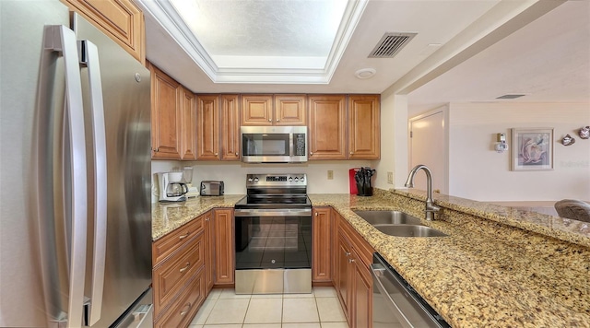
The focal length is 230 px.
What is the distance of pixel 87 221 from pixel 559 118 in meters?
5.89

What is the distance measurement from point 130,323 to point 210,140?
1948 millimetres

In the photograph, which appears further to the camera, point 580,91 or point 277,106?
point 580,91

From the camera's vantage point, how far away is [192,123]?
2518mm

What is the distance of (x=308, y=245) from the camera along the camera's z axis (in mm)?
2281

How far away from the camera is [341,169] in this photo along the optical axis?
296cm

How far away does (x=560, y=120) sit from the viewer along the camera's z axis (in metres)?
3.75

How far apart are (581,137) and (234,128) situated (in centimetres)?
547

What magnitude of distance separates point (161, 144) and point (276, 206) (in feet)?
3.83

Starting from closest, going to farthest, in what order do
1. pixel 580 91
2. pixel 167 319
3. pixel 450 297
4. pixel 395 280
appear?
pixel 450 297 → pixel 395 280 → pixel 167 319 → pixel 580 91

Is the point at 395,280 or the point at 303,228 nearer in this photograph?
the point at 395,280

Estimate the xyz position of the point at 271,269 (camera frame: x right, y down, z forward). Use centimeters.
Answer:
(-23, 104, 225)

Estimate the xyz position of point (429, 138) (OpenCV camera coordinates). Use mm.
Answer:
(2466, -466, 4203)

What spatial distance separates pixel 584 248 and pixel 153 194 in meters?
2.82

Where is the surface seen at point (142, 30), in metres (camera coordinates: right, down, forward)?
(-0.80, -0.70, 1.20)

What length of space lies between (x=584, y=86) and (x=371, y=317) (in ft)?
13.3

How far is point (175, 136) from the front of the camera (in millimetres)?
2203

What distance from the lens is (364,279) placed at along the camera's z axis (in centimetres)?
136

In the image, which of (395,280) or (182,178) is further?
(182,178)

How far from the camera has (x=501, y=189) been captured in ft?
12.2

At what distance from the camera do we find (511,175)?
146 inches

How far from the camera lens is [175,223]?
1.52m

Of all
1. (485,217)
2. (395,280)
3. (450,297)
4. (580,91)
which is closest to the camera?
(450,297)
